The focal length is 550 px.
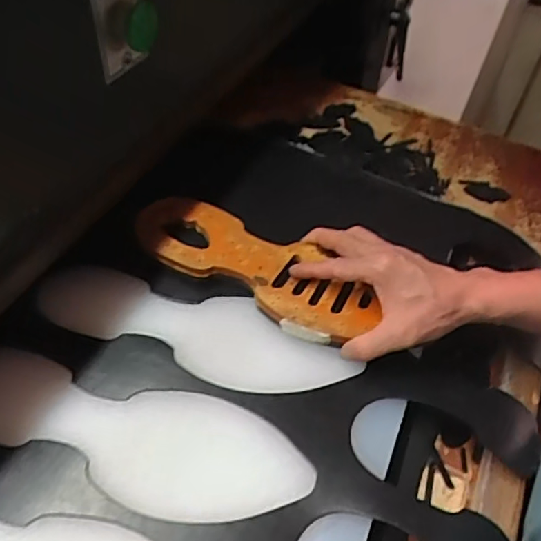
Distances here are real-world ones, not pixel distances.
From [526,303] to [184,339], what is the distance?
288mm

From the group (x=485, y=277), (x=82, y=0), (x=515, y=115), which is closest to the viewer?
(x=82, y=0)

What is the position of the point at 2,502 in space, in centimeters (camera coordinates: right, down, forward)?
(-18.6, 16.1, 38.4)

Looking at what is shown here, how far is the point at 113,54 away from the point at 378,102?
0.460m

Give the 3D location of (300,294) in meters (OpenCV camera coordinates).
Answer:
(0.027, 0.022, 0.497)

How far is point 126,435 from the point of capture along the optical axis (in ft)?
1.384

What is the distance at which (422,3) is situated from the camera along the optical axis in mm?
1124

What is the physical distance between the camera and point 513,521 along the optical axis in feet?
1.379

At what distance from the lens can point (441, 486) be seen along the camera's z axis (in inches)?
17.82

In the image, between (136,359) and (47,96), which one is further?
(47,96)

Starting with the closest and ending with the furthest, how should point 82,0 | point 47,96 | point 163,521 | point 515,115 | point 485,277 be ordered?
point 163,521, point 82,0, point 485,277, point 47,96, point 515,115

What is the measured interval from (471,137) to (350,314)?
1.390ft

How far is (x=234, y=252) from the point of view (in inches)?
20.57

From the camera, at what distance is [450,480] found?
459 mm

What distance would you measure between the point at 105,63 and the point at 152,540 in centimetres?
37.8

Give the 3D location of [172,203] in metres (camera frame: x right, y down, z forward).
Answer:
(-0.097, -0.067, 0.551)

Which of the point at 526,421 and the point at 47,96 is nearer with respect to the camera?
the point at 526,421

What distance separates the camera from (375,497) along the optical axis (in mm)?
400

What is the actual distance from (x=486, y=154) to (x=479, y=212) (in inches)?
5.04

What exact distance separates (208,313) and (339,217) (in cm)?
24.0

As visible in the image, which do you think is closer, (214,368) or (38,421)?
(38,421)

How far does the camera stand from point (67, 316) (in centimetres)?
48.6

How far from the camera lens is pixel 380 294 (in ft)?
1.526
